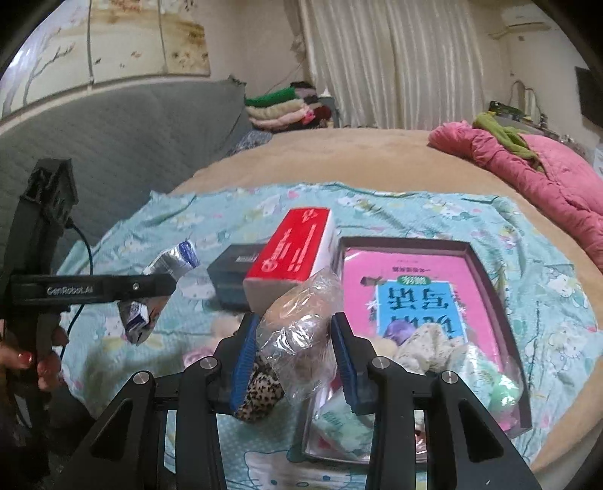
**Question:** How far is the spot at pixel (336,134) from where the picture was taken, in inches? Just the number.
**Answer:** 52.1

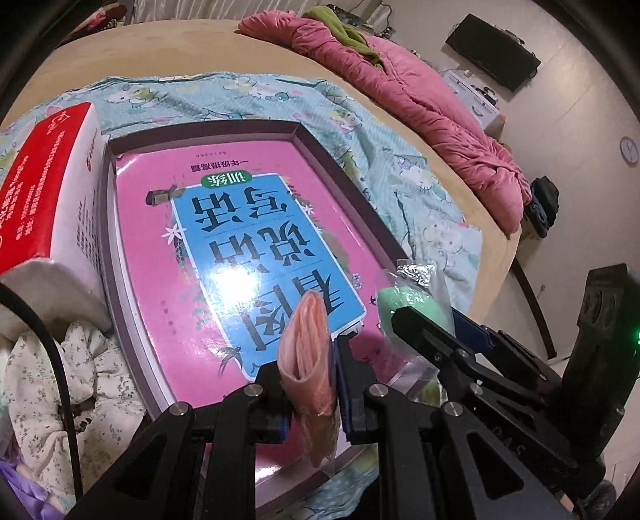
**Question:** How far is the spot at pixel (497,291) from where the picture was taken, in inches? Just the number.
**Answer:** 15.1

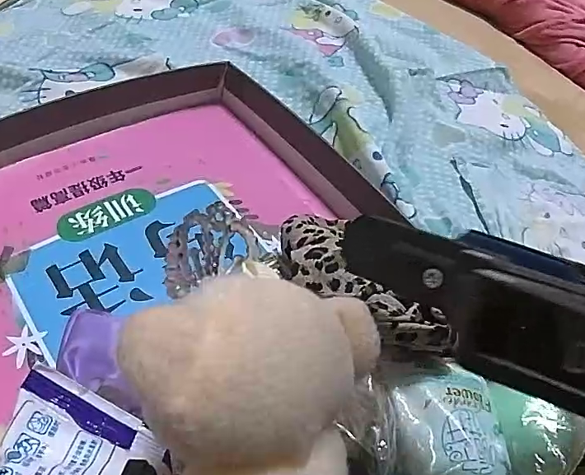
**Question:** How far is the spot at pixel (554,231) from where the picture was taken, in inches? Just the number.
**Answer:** 12.5

